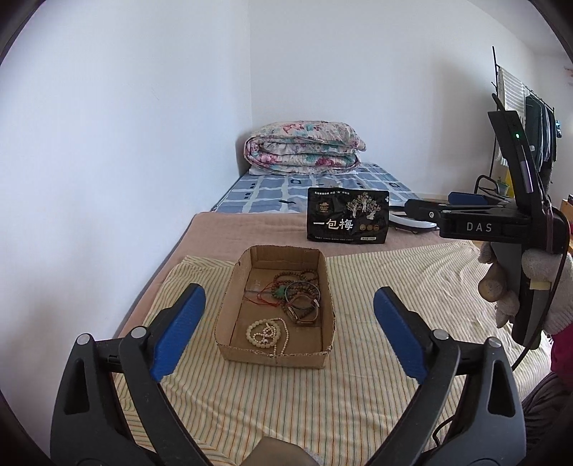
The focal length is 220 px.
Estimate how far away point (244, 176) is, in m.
1.33
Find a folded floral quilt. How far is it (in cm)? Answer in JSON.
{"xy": [304, 149], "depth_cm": 127.8}
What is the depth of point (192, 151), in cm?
70.3
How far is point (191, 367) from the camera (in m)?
0.28
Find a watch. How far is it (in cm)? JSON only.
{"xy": [303, 310], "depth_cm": 39.5}
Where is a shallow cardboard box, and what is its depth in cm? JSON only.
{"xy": [233, 315], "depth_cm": 36.3}
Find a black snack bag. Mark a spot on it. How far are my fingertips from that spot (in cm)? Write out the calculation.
Where the fingertips would meet: pixel (286, 283), depth ≈ 13.1 cm
Black snack bag: pixel (347, 220), depth ≈ 60.0 cm
Ahead = object depth − fingertip depth = 60.0 − 13.1 = 46.9 cm
Right of the fingertips ≈ 17.1 cm
Down from the fingertips ≈ -4.9 cm
Total distance = √(ahead² + right² + down²) = √(46.9² + 17.1² + (-4.9)²) = 50.2 cm
